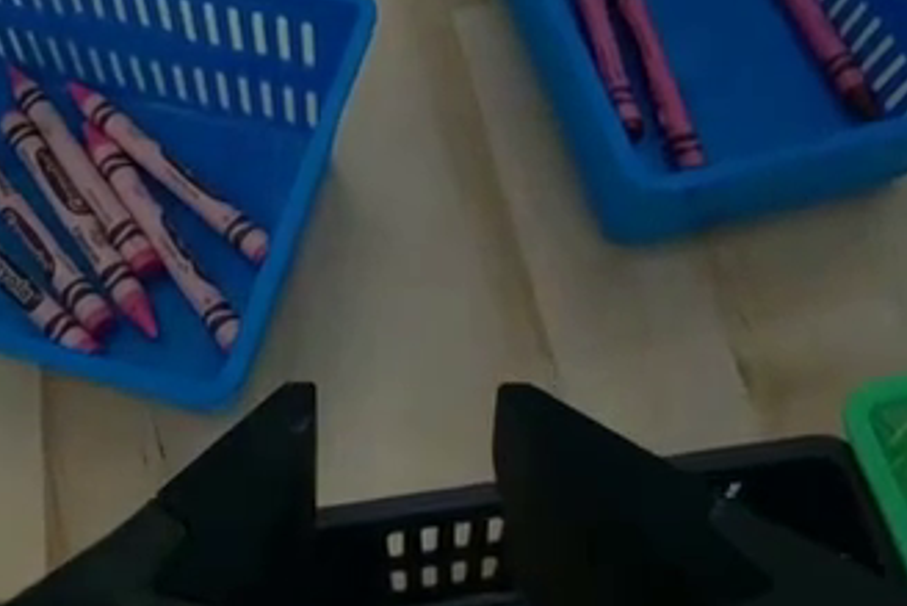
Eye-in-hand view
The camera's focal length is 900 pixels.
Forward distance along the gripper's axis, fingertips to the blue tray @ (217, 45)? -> Roughly 6.4 inches.
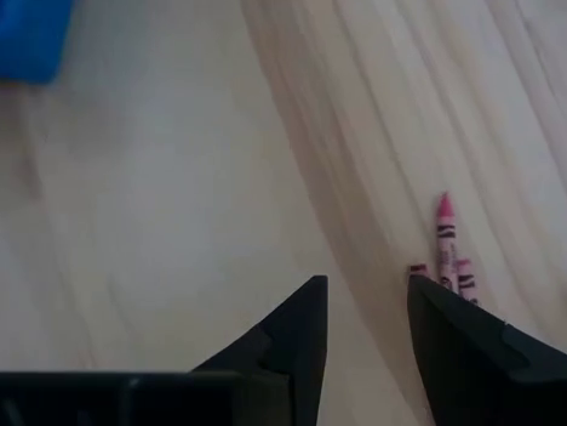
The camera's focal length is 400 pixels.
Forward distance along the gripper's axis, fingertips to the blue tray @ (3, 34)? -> Roughly 1.5 inches.
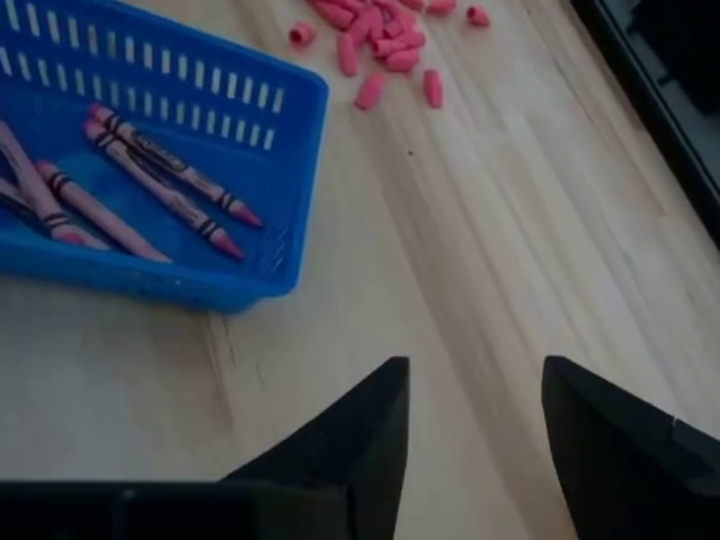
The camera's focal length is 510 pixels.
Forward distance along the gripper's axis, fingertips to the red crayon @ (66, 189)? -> Roughly 4.6 inches.
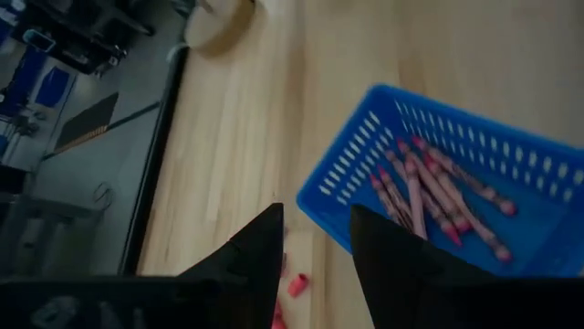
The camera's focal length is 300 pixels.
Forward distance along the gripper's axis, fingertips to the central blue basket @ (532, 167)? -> Roughly 2.6 inches.
